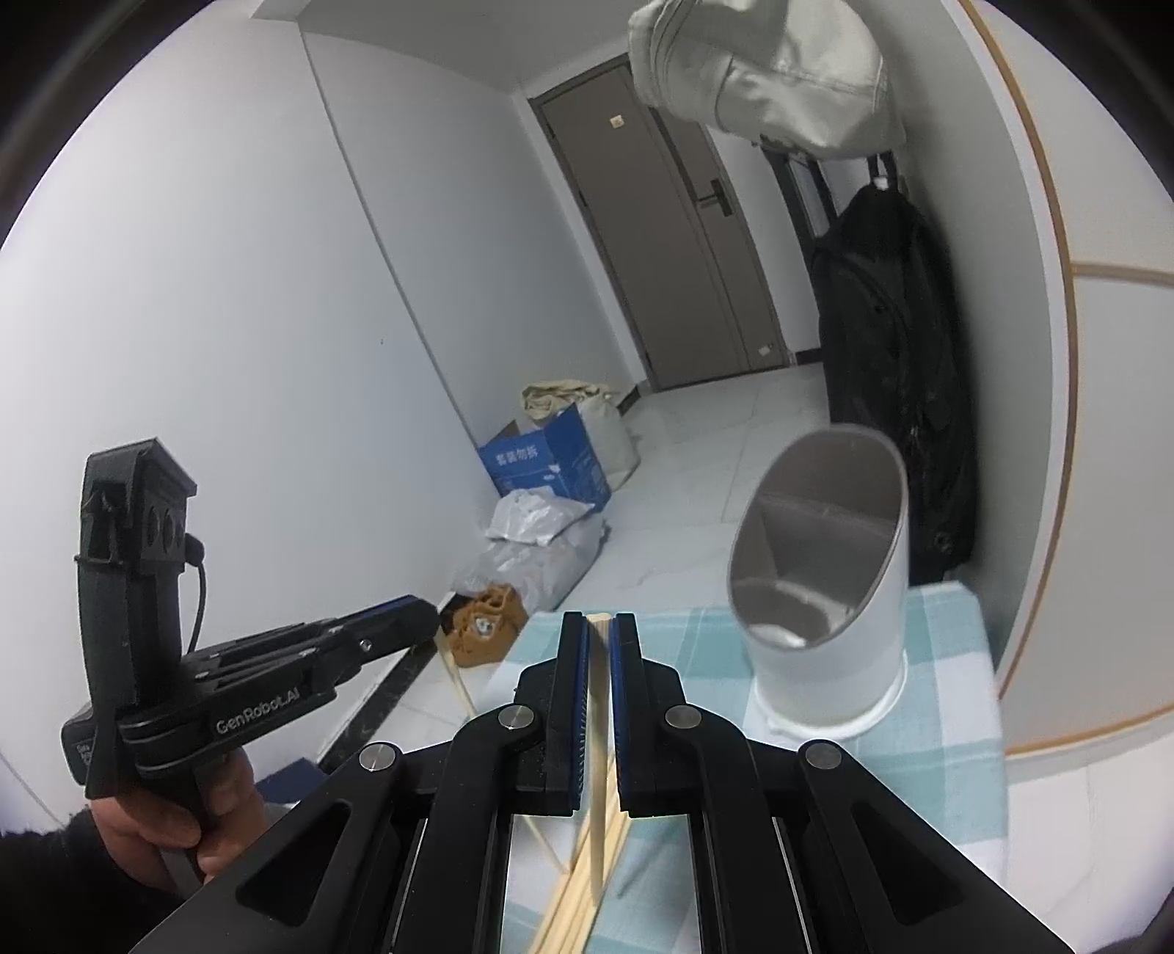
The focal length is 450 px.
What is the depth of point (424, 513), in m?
1.279
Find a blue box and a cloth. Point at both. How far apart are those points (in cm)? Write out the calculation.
Blue box: pixel (556, 459), depth ≈ 140.1 cm
Cloth: pixel (935, 750), depth ≈ 19.8 cm
Offset in the image plane ≈ 46.9 cm
Depth offset = 140.1 − 19.8 = 120.3 cm
Total distance = √(offset in the image plane² + depth offset²) = √(46.9² + 120.3²) = 129.1 cm
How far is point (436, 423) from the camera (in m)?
1.347
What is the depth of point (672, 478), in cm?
161.7
